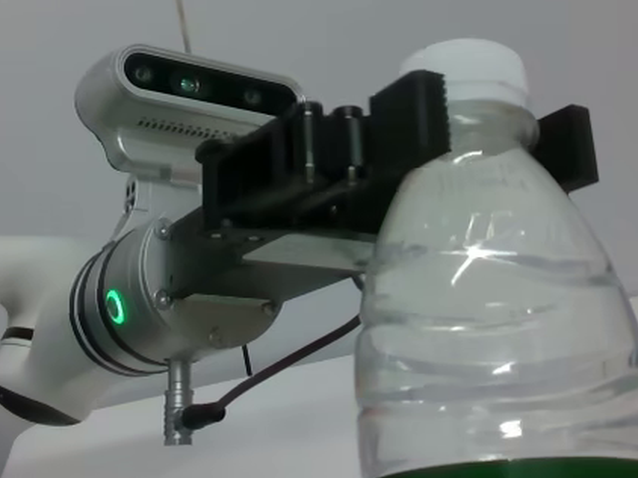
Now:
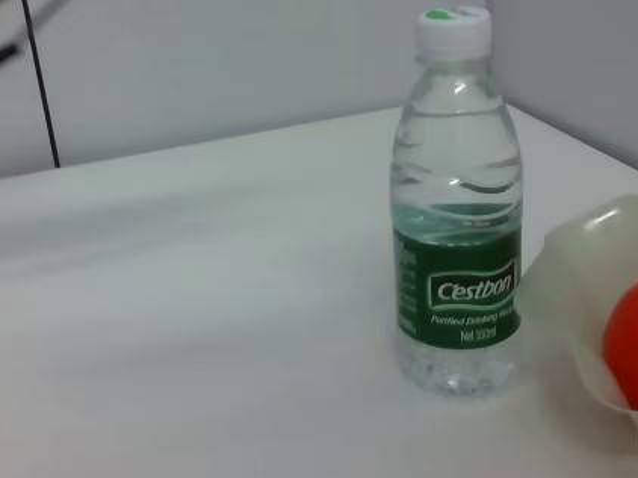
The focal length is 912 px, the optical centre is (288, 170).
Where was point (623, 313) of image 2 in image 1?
out of view
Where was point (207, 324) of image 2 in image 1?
out of view
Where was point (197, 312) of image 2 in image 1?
out of view
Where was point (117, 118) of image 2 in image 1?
[303, 324]
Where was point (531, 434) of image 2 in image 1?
out of view
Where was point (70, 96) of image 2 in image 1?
hidden
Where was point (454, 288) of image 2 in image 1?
out of view
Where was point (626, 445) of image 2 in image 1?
out of view
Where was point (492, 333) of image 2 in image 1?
out of view
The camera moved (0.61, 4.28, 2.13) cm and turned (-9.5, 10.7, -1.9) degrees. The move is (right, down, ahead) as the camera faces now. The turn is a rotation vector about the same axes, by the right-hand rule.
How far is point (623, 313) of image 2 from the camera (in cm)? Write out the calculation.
In image 1: out of view, so can't triangulate
Estimated depth ≈ 41.7 cm
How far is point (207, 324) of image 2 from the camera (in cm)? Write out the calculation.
In image 1: out of view, so can't triangulate
Estimated depth ≈ 51.6 cm
